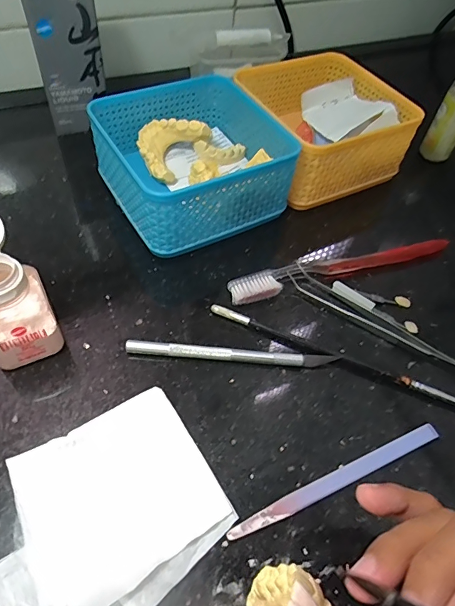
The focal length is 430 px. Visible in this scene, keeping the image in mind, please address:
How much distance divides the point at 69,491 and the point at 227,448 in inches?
3.41

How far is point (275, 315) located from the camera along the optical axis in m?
0.307

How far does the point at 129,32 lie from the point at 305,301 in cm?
37.5

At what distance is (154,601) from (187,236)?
22.5 centimetres

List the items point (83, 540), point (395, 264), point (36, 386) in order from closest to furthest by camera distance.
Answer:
point (83, 540)
point (36, 386)
point (395, 264)

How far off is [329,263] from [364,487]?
7.46 inches

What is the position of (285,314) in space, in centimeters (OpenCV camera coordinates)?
(4.2, 0.8, 30.8)

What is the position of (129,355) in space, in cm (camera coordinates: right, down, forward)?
(-6.4, 3.4, 27.7)

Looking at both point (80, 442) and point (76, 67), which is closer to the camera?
point (80, 442)

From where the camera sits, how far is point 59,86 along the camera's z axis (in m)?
0.378

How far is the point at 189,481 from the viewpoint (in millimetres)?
229

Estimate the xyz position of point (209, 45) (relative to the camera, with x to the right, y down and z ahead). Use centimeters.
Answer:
(-2.0, -27.8, 46.0)

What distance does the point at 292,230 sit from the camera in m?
0.362

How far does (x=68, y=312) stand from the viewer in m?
0.292

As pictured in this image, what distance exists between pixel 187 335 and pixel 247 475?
9.9 cm

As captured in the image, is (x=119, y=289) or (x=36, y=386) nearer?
(x=36, y=386)

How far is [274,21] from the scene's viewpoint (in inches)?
21.08

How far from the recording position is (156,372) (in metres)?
0.271

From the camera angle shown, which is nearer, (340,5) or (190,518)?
(190,518)

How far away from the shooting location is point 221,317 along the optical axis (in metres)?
0.299

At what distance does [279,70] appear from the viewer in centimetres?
40.3

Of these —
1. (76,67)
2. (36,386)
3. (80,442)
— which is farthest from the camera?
(76,67)

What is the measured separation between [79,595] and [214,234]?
240mm
